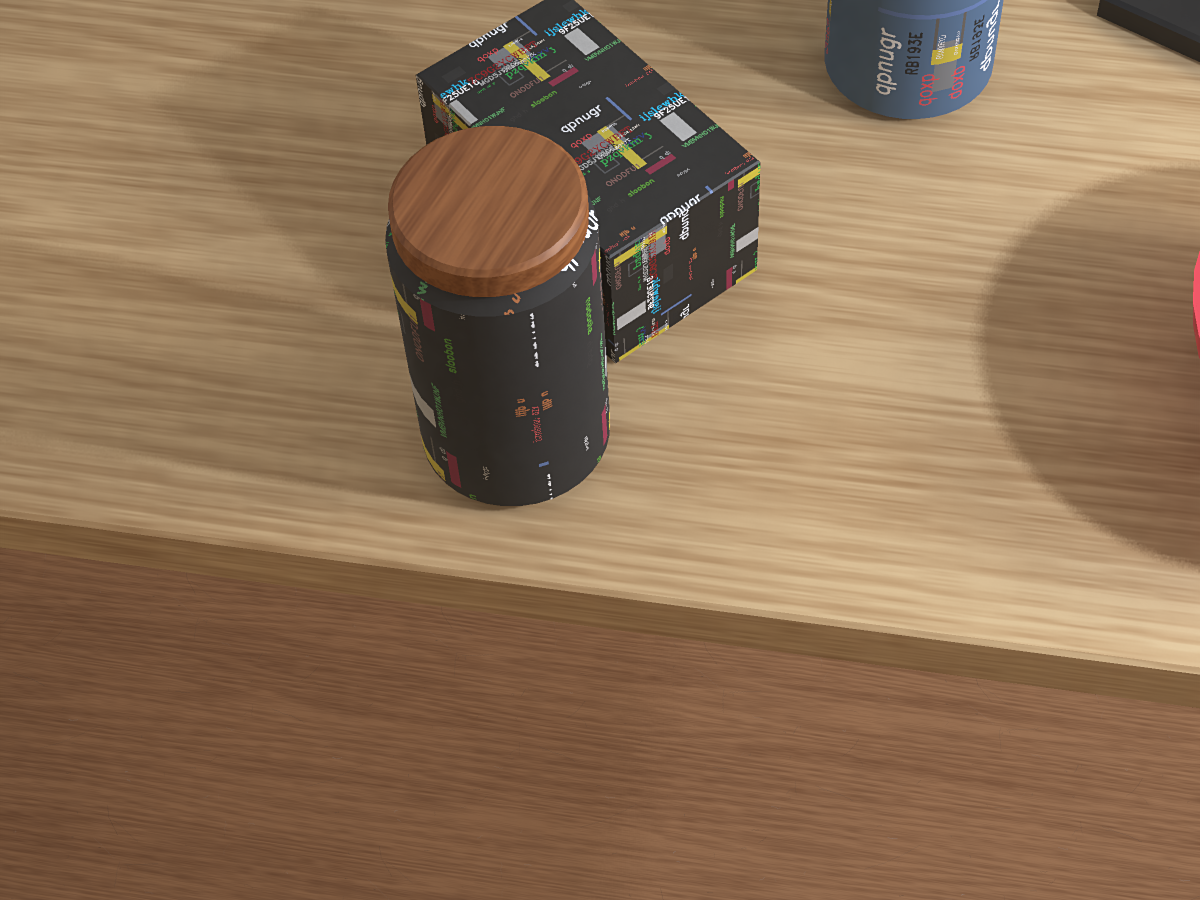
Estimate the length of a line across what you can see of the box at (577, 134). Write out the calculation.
Real size: about 14.9 cm
Opposite edges: (489, 32), (716, 296)
Size in pixels = sqrt((716 - 489)^2 + (296 - 32)^2) = 348 px
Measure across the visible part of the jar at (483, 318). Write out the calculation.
Real size: about 7.5 cm
Opposite edges: (402, 332), (602, 299)
Size in pixels = sqrt((602 - 402)^2 + (332 - 299)^2) = 203 px
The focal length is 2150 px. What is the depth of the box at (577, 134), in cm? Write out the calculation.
Distance from the camera = focal length * real size / size in pixels = 2150 * 14.9 / 348 = 92.1 cm
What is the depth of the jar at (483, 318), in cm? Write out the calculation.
Distance from the camera = focal length * real size / size in pixels = 2150 * 7.5 / 203 = 79.4 cm
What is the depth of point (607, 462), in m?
0.883
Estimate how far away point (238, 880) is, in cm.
167.9
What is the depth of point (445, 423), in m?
0.831
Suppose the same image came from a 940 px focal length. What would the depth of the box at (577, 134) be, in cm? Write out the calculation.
Distance from the camera = focal length * real size / size in pixels = 940 * 14.9 / 348 = 40.2 cm
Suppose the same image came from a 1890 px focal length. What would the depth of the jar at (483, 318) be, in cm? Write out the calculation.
Distance from the camera = focal length * real size / size in pixels = 1890 * 7.5 / 203 = 69.8 cm
